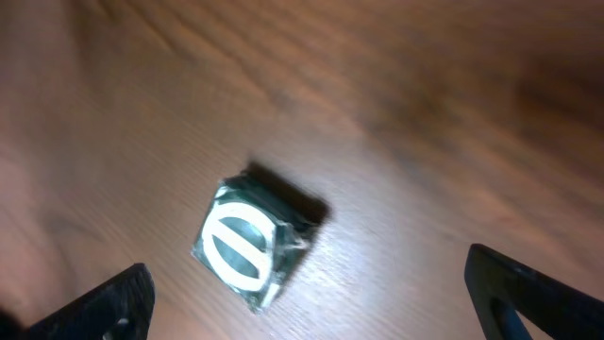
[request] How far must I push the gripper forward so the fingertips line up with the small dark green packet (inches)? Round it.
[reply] Close to 3 inches.
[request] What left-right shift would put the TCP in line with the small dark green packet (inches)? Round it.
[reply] About 1 inch left.
